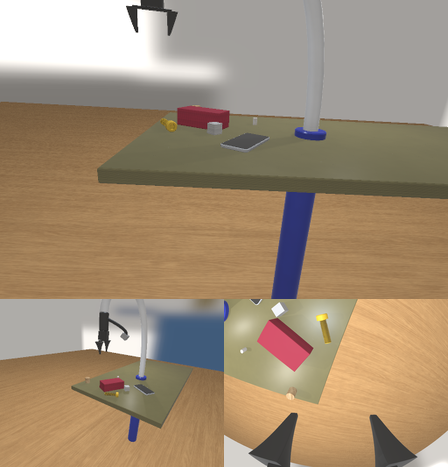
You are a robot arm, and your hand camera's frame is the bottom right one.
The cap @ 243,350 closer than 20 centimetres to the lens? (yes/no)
No
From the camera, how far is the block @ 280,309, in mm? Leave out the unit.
239
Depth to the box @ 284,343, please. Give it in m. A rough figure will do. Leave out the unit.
0.27
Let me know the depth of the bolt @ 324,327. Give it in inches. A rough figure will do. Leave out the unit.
11
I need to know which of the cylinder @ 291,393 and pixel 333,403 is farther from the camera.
pixel 333,403
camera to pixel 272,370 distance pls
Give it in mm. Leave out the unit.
384
